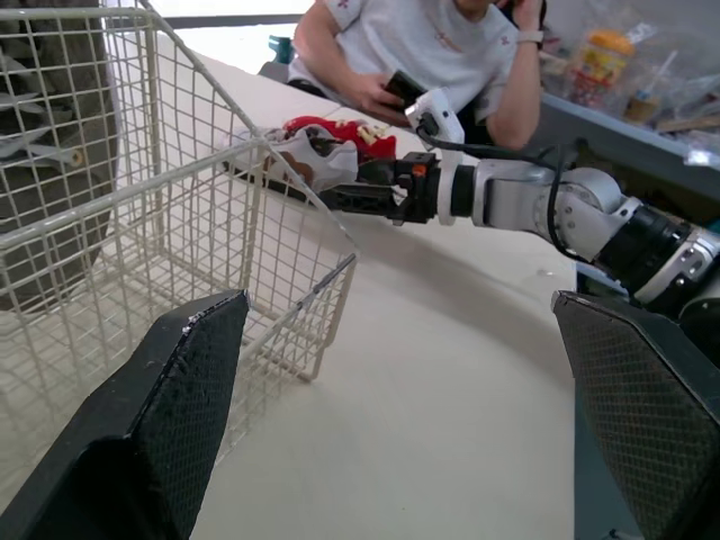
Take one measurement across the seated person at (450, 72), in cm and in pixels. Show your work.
True size ≈ 54.0 cm
Opposite edges: (289, 69), (539, 75)
Apparent size = sqrt((539 - 289)^2 + (75 - 69)^2) = 250 px
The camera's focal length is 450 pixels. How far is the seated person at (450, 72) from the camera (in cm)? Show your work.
Distance from the camera = focal length * true size / apparent size = 450 * 54.0 / 250 = 97.2 cm
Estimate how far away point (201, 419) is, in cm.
7.3
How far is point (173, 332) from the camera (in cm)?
7.2
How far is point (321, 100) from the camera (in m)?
0.707
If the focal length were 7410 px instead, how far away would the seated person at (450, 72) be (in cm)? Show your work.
Distance from the camera = focal length * true size / apparent size = 7410 * 54.0 / 250 = 1600.6 cm
